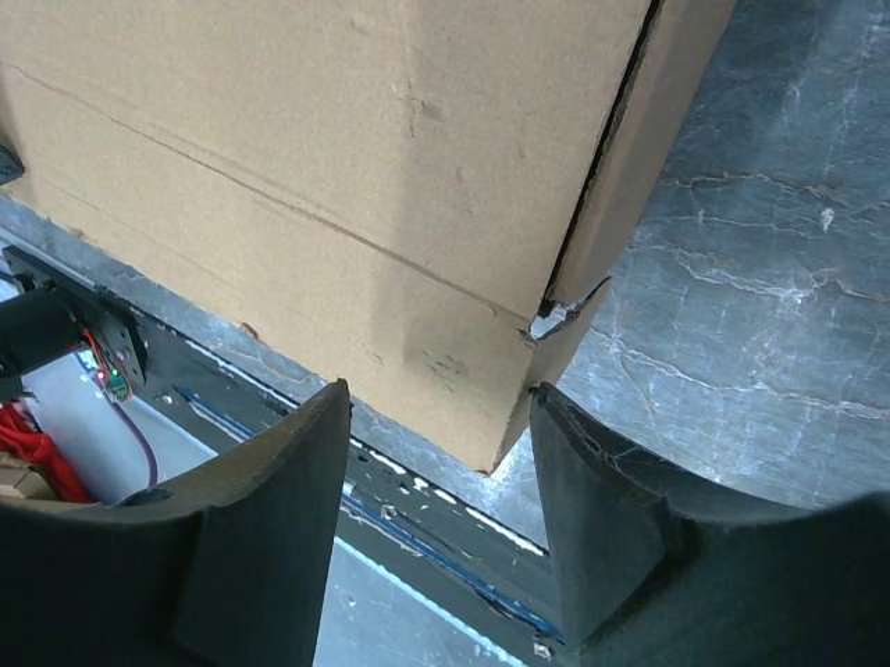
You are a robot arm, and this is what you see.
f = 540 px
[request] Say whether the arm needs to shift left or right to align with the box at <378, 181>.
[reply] left
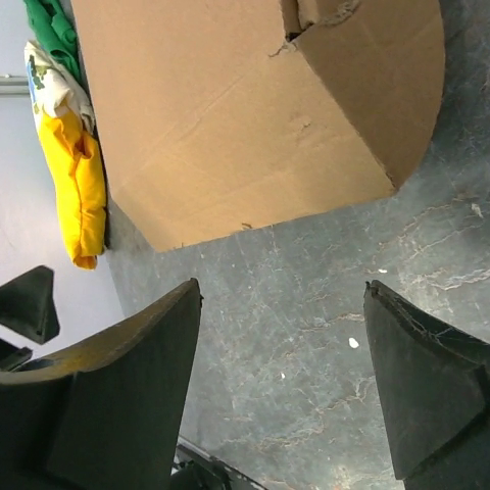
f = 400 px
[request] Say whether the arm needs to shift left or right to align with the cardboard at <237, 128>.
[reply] left
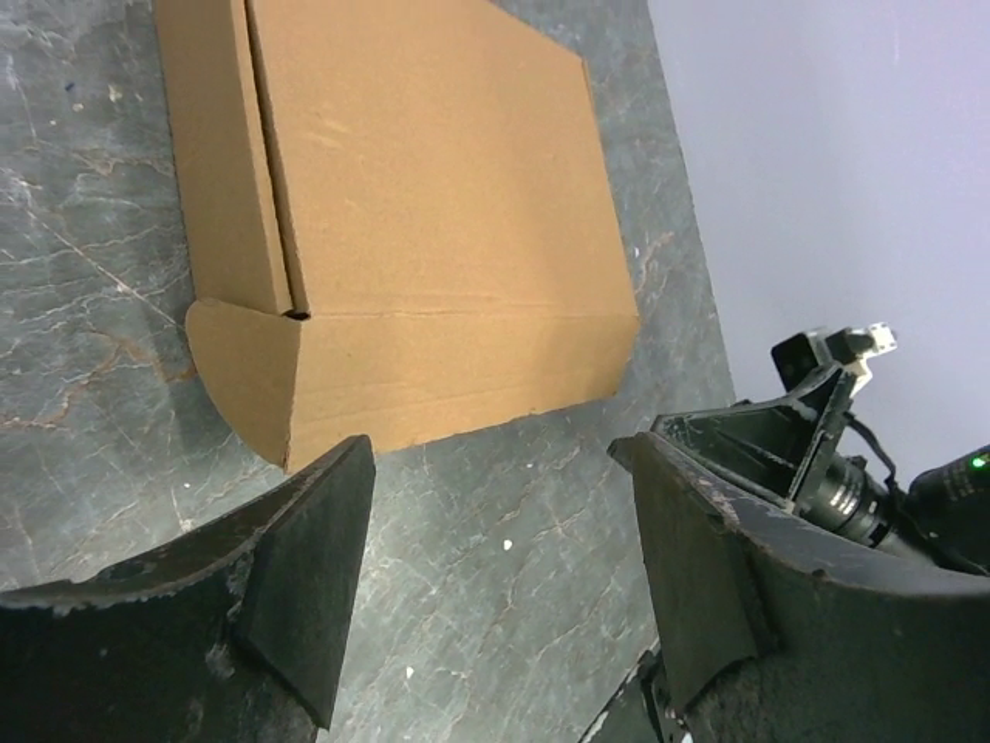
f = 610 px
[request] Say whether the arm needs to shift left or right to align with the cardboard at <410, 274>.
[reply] left
